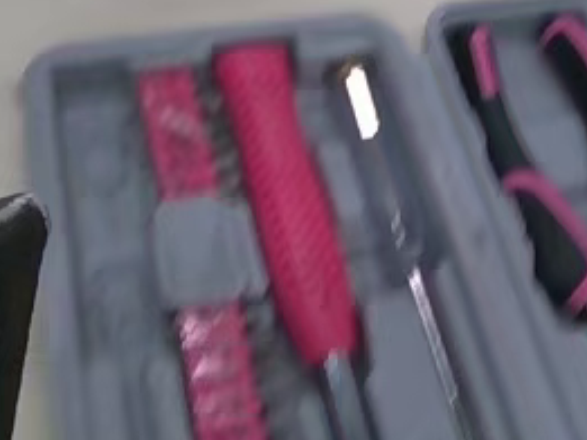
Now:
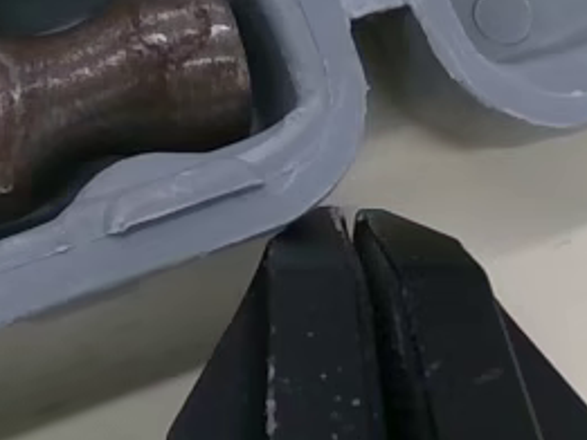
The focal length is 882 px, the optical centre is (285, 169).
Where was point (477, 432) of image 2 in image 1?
on the gripper
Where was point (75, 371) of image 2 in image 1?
out of view
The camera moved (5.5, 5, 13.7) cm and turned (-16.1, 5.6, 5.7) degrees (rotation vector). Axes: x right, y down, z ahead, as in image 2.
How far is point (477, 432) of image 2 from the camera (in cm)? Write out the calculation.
In image 1: it moves with the camera, so can't triangulate
Estimated depth ≈ 6.2 cm
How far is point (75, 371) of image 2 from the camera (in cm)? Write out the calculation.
In image 1: out of view, so can't triangulate
Estimated depth ≈ 9.8 cm
